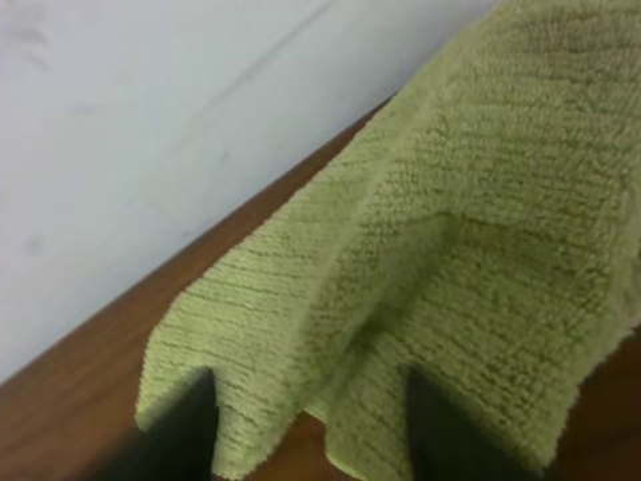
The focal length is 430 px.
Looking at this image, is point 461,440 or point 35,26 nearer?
point 461,440

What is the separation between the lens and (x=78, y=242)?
0.673 feet

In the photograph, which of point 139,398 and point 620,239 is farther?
point 139,398

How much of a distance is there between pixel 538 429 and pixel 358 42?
0.157 m

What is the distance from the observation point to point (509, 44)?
108 millimetres

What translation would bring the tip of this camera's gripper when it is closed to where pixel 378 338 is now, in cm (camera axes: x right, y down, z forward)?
(2.0, -0.6, 3.0)

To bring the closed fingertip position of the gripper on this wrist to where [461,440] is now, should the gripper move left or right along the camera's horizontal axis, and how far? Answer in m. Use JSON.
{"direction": "right", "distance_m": 0.025}

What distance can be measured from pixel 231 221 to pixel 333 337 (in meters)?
0.113

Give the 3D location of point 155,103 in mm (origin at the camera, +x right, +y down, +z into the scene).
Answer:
(-67, -55, 172)

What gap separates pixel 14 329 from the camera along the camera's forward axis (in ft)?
0.747

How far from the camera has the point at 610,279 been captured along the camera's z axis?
96mm

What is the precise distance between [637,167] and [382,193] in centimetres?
5.5

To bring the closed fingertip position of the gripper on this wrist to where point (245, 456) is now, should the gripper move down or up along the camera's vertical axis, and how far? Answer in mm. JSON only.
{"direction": "down", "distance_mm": 36}

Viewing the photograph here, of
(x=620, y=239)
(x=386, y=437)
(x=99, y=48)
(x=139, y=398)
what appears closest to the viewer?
(x=620, y=239)

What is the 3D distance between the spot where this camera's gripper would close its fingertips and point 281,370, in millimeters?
40

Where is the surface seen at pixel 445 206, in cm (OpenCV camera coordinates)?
(3.1, -0.9, 11.1)

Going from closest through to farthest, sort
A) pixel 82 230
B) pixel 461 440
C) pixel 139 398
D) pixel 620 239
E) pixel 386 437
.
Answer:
pixel 461 440 < pixel 620 239 < pixel 386 437 < pixel 139 398 < pixel 82 230

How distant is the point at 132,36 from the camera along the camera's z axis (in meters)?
0.151

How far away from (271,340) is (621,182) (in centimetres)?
11.1

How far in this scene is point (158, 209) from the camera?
0.683 ft

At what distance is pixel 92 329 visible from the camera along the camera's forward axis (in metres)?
0.233

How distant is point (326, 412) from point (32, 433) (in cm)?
17.6

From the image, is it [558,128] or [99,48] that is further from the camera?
[99,48]

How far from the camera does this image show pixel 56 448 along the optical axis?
8.15 inches

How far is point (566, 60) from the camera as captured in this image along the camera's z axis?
10.1 cm

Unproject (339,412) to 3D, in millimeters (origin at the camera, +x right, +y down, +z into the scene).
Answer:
(6, 51, 130)
